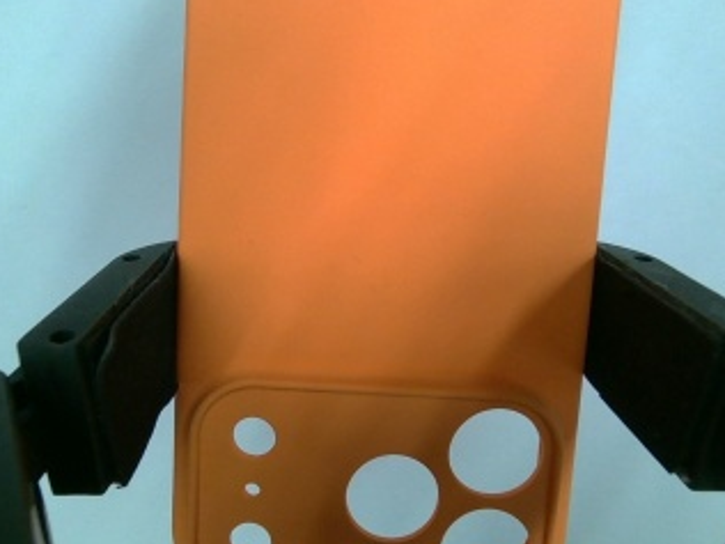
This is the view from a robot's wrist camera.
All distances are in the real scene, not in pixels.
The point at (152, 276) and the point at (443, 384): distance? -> 0.051m
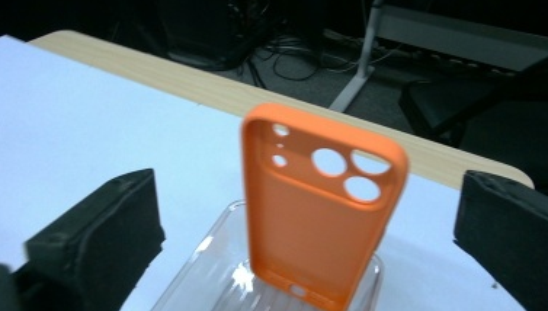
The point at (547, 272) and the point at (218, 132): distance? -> 0.328m
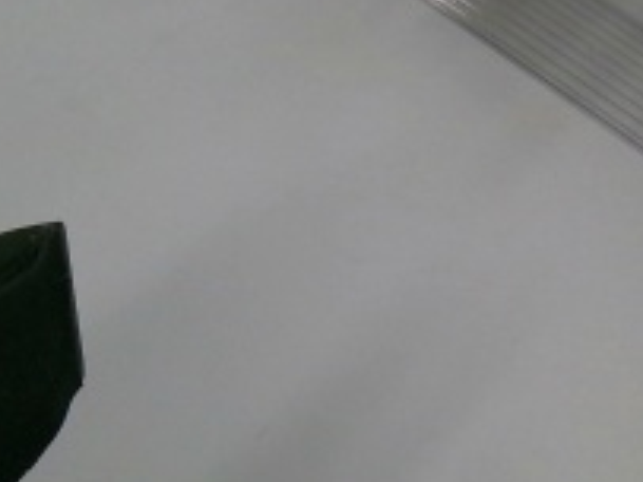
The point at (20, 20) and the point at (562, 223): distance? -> 0.259m
